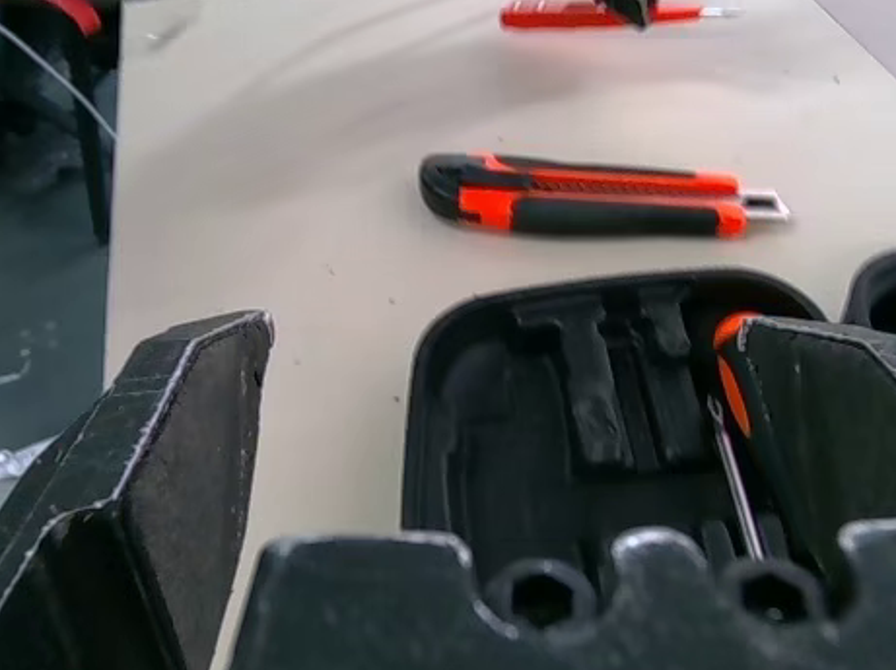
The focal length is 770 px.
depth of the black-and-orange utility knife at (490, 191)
About 0.322 m.
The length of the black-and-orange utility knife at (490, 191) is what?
About 0.154 m.
